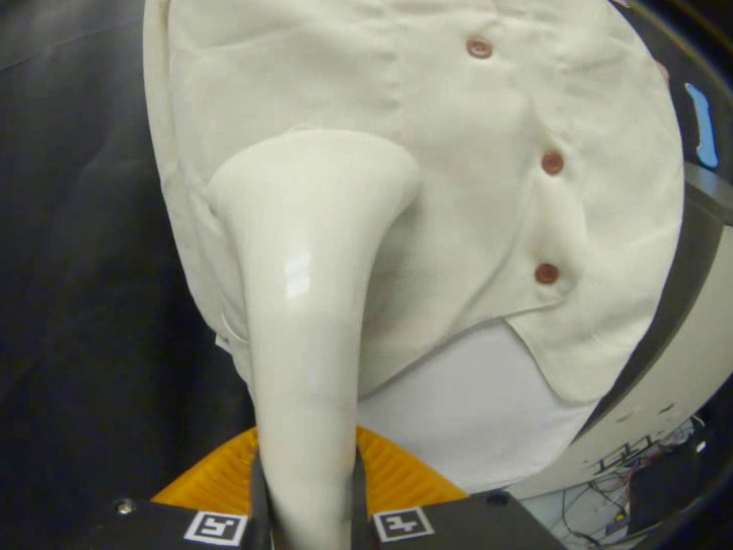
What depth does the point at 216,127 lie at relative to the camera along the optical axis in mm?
173

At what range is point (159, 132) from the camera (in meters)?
0.191

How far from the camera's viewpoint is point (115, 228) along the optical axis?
0.944ft

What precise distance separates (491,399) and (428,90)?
269 millimetres

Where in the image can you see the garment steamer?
[306, 254]

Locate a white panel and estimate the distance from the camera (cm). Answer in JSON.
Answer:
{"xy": [468, 406], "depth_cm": 26.5}

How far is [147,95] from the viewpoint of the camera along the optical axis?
17.9 cm

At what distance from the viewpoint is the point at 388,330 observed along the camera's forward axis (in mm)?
230

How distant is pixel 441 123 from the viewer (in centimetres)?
16.7

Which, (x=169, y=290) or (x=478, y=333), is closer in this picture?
(x=478, y=333)

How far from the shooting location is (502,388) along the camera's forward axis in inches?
9.85

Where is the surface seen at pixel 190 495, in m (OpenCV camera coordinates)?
(-0.052, 0.078, 0.070)

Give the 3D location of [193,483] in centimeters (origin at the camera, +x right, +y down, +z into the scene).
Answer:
(-5.4, 7.8, 7.7)

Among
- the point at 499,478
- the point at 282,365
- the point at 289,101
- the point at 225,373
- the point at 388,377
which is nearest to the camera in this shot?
the point at 282,365

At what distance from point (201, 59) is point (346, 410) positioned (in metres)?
0.236

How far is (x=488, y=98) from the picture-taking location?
0.155m

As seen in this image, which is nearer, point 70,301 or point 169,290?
point 70,301

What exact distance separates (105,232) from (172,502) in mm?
343

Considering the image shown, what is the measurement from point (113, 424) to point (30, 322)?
0.197m
